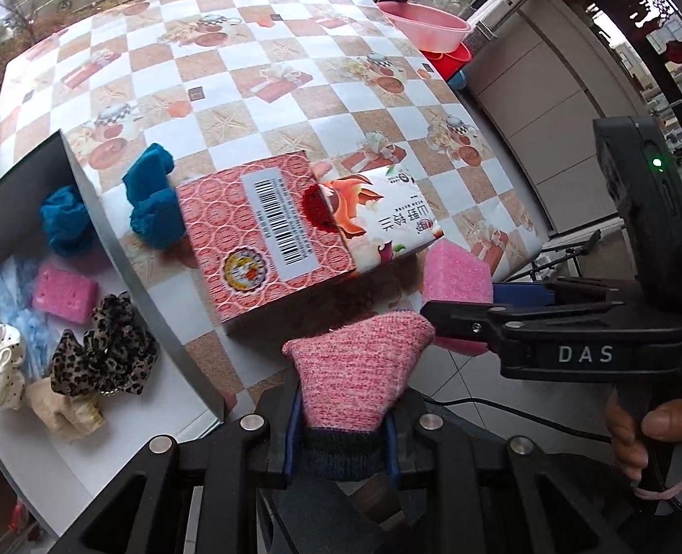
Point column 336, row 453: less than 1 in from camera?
no

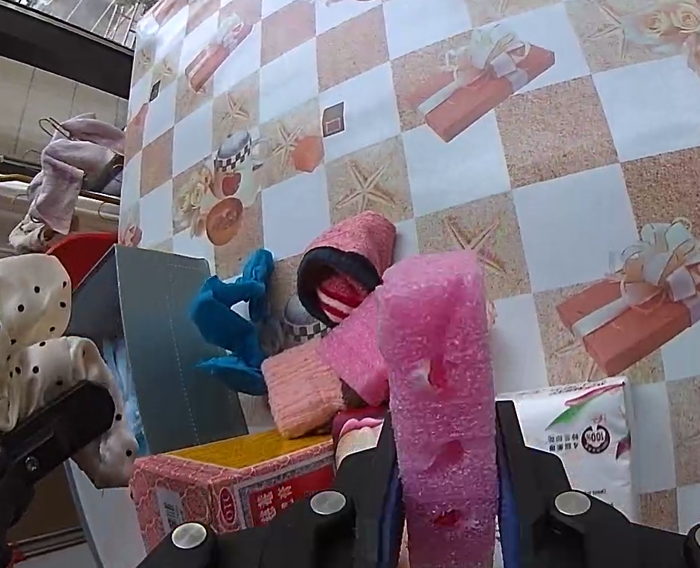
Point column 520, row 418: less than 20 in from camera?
yes

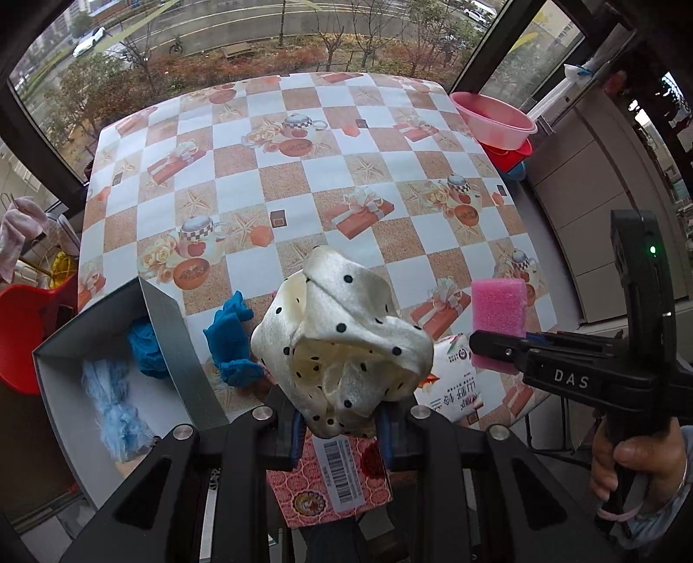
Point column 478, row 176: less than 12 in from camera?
no

